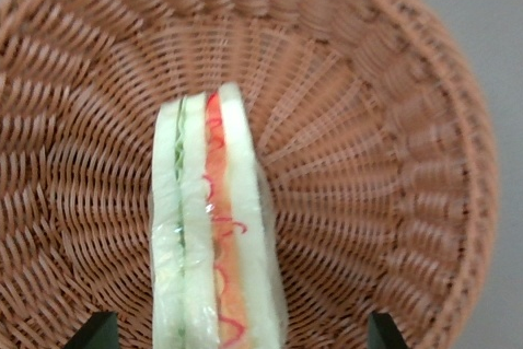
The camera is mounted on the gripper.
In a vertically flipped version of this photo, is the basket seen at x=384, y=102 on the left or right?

Right.

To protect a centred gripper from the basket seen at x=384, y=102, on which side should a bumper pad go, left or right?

Right.

